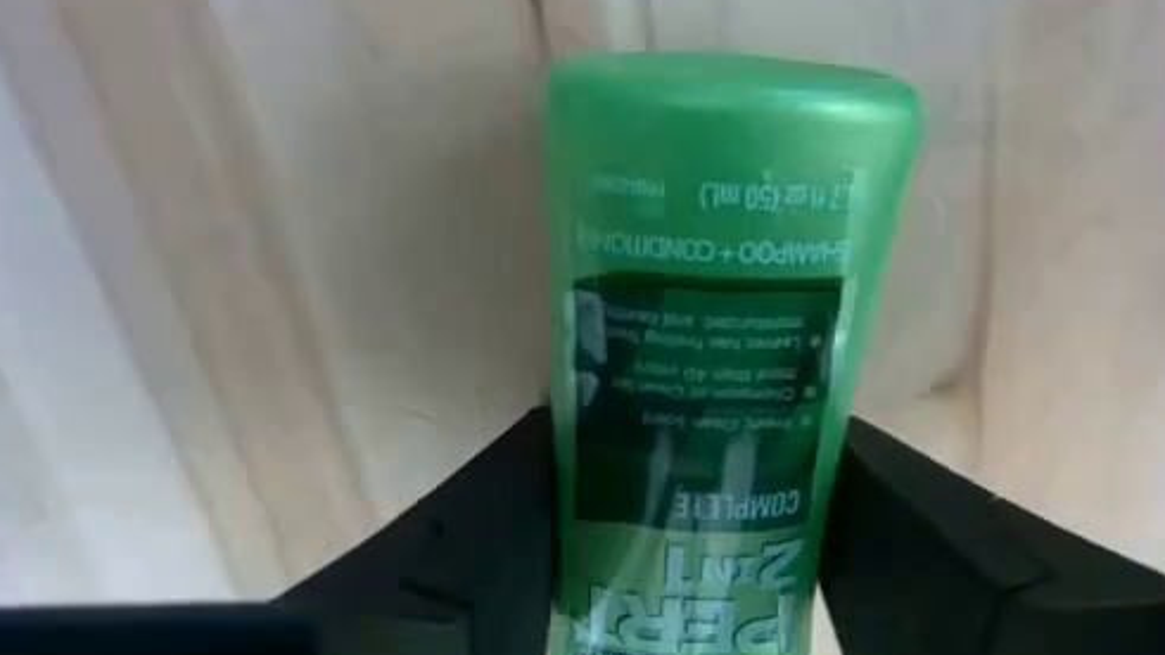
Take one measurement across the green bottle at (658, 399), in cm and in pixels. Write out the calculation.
Physical size ≈ 3.0 cm
Endpoints: (554, 399), (850, 399)
Size in the image = 850 - 554 = 296 px
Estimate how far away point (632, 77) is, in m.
0.063
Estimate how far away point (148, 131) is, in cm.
8.5
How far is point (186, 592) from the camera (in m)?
0.110
